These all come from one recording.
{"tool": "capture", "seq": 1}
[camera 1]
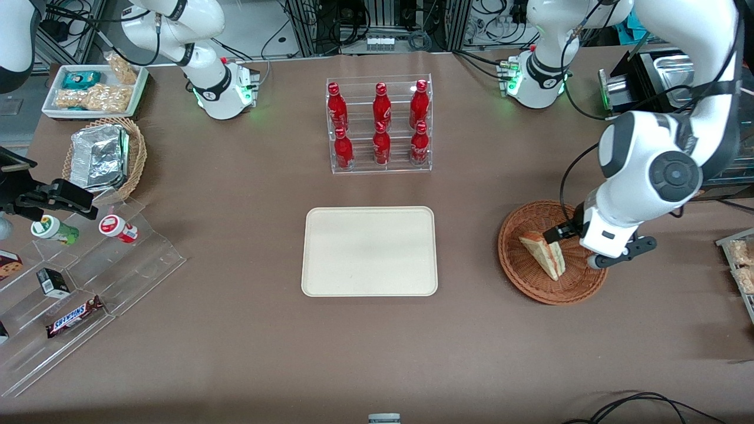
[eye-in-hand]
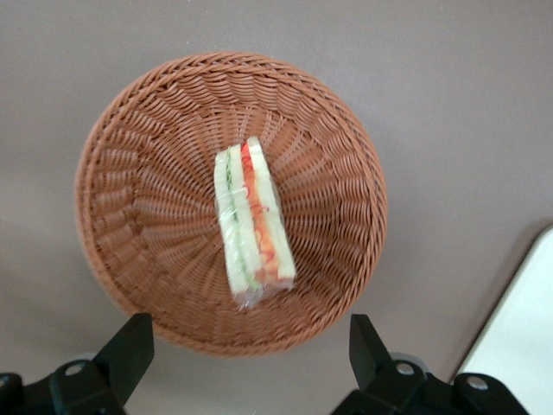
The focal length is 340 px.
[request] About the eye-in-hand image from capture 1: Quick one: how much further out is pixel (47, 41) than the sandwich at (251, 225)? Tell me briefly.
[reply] Pixel (47, 41) is more remote from the camera than the sandwich at (251, 225) by 6.5 centimeters.
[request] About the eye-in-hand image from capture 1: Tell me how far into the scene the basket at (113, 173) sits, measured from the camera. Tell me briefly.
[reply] The basket at (113, 173) lies at roughly 32.8 centimeters from the camera.
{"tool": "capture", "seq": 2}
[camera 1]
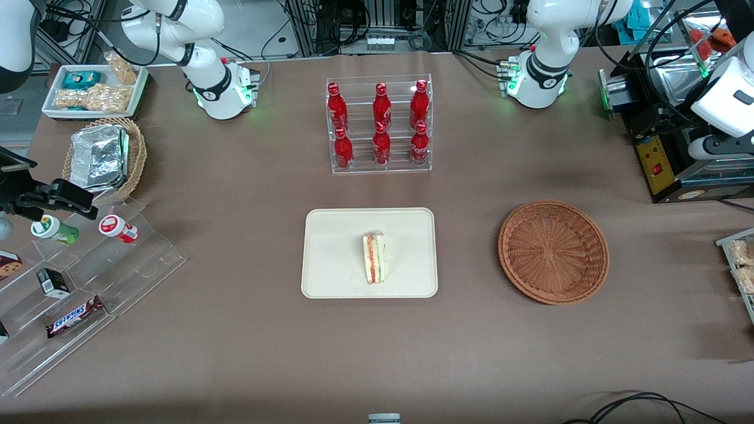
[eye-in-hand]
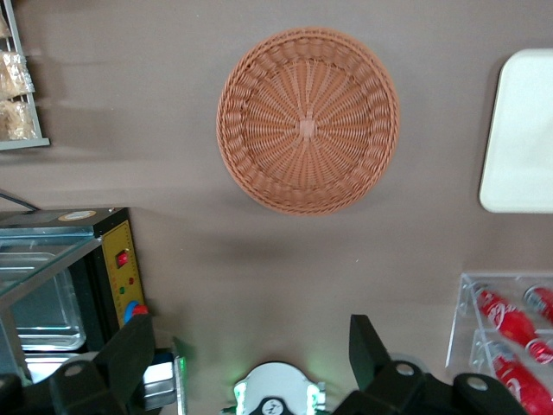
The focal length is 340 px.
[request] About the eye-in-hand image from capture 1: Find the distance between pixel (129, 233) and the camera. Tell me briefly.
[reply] The range from the camera to pixel (129, 233) is 35.5 centimeters.
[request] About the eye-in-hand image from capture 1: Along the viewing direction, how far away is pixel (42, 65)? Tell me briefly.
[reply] Relative to the camera, pixel (42, 65) sits at a depth of 33.8 centimeters.
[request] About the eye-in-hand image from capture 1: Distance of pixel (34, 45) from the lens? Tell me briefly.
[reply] Pixel (34, 45) has a depth from the camera of 33.4 centimeters.
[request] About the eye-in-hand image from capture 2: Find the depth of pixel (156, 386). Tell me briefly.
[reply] The distance from the camera to pixel (156, 386) is 68.6 centimeters.
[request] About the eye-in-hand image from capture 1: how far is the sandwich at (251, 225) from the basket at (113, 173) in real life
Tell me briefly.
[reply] Taking depth into account, the basket at (113, 173) and the sandwich at (251, 225) are 16.1 centimeters apart.
